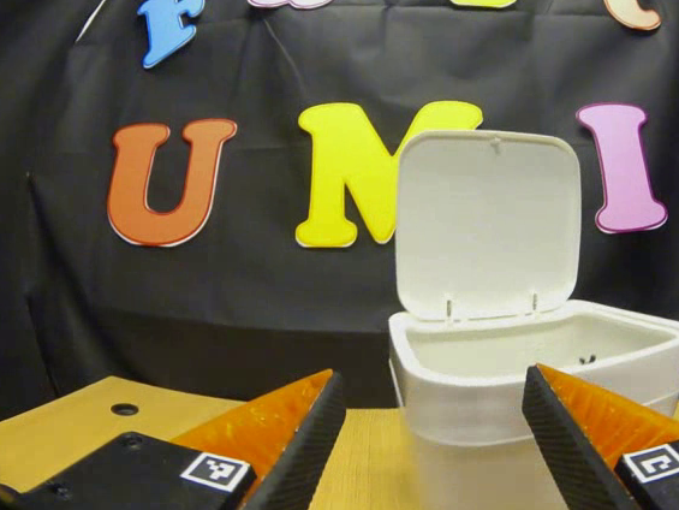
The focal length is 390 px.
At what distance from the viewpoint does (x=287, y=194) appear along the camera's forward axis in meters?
0.66

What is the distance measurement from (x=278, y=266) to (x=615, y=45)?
2.783 ft

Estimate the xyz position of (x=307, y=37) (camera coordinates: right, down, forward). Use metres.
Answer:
(-0.093, -0.487, 0.664)

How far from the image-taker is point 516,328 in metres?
0.32

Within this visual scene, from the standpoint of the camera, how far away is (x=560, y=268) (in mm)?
318

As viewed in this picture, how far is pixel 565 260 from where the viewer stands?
1.036 ft

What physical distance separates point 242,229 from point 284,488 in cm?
61.9

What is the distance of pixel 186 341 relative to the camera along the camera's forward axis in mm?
674

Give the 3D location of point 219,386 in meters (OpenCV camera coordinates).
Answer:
(-0.239, 0.280, 0.668)

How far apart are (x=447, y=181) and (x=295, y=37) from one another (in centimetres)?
59.8

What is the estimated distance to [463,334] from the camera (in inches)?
12.76

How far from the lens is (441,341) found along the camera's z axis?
327 mm

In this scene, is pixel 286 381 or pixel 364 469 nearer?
pixel 364 469

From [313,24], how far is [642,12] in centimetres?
74.7

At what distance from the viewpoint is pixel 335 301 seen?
2.078 ft

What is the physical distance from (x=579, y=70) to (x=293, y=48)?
0.59 m

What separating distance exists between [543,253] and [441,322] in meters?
0.12

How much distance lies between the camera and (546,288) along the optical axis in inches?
12.72

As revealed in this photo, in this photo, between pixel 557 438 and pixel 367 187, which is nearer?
pixel 557 438

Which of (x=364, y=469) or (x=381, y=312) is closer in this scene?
(x=364, y=469)

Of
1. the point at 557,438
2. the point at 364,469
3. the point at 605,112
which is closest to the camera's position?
the point at 557,438

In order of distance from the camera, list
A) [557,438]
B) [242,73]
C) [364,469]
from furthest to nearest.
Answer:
[242,73], [364,469], [557,438]

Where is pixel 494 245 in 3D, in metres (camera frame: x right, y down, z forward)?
(0.134, -0.008, 0.315)
